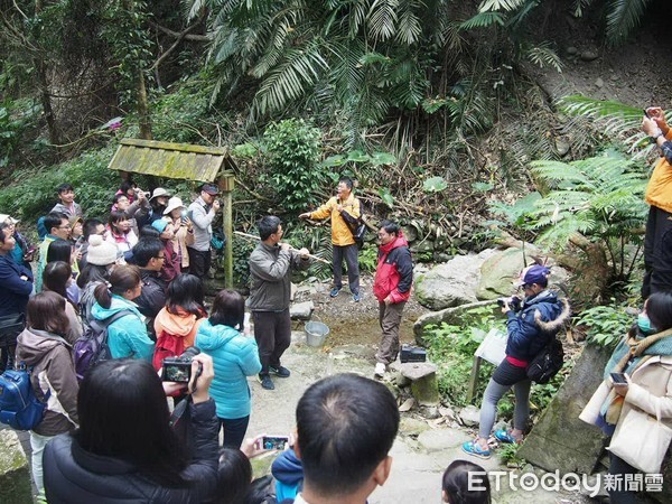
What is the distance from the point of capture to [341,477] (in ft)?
5.55

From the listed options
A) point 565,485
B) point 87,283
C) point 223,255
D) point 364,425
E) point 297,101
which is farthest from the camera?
point 297,101

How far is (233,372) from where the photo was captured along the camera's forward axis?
3727mm

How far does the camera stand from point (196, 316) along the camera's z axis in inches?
157

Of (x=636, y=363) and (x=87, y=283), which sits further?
(x=87, y=283)

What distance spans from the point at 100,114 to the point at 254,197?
7.53 meters

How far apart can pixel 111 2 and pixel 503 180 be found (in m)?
7.40

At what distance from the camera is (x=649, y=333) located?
326cm

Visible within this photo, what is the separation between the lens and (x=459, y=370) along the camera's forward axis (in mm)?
5797

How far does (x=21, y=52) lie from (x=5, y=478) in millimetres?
11889

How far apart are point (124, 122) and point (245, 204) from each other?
399 centimetres

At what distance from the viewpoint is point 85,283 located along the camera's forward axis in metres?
4.86

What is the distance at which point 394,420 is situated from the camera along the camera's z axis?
1.77 m

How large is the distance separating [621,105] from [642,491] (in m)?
4.09

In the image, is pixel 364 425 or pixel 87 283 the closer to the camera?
pixel 364 425

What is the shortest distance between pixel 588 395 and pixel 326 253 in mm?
5494

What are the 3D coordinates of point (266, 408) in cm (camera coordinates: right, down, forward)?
(-66, 148, 541)

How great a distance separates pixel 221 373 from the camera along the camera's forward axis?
3719 mm

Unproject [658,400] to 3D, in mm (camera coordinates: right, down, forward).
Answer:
(1703, 785, 3023)

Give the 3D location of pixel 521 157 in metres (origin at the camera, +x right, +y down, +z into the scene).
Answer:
(3.28, -1.68, 10.12)

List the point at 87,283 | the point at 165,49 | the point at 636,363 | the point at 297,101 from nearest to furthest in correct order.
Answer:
the point at 636,363
the point at 87,283
the point at 297,101
the point at 165,49

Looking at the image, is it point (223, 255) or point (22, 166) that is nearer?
point (223, 255)

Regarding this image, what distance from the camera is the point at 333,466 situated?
1.68 metres
